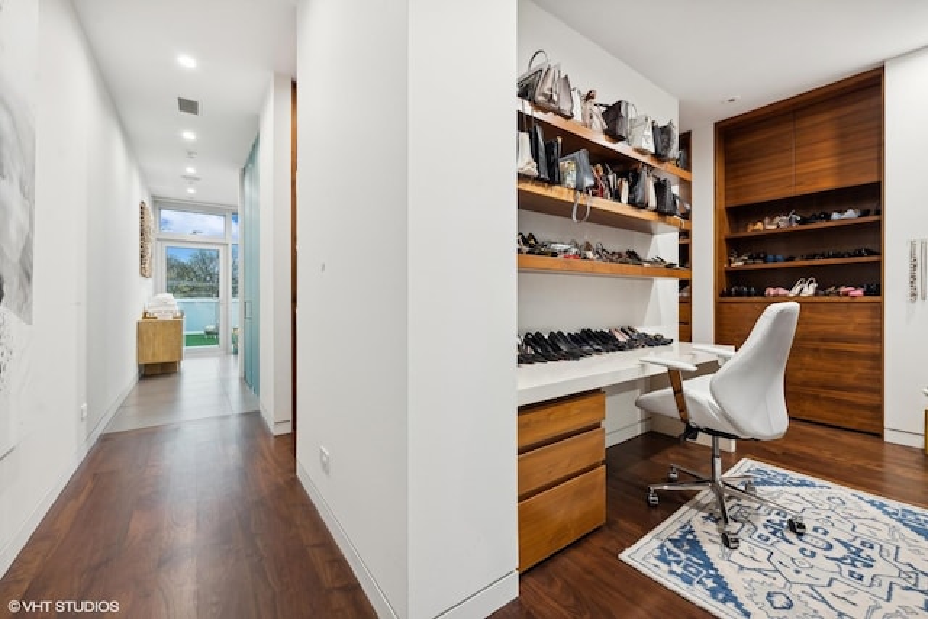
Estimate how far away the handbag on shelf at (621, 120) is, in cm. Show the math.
Edges: (618, 100), (618, 141)
Physical span ≈ 27.4 cm
Span in the image = 141 − 100 = 41 px
Focal length ≈ 380 px
Distance = focal length × physical span / span in the image = 380 × 27.4 / 41 = 254.0 cm
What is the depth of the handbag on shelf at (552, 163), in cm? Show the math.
Edges: (553, 138), (553, 183)
Physical span ≈ 25.7 cm
Span in the image = 183 − 138 = 45 px
Distance = focal length × physical span / span in the image = 380 × 25.7 / 45 = 217.0 cm
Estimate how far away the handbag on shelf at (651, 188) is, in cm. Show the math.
Edges: (650, 171), (651, 210)
Physical span ≈ 27.8 cm
Span in the image = √((651 − 650)² + (210 − 171)²) = 39 px
Distance = focal length × physical span / span in the image = 380 × 27.8 / 39 = 270.9 cm
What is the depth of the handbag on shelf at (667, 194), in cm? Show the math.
Edges: (665, 178), (667, 215)
Physical span ≈ 27.6 cm
Span in the image = √((667 − 665)² + (215 − 178)²) = 37 px
Distance = focal length × physical span / span in the image = 380 × 27.6 / 37 = 283.5 cm
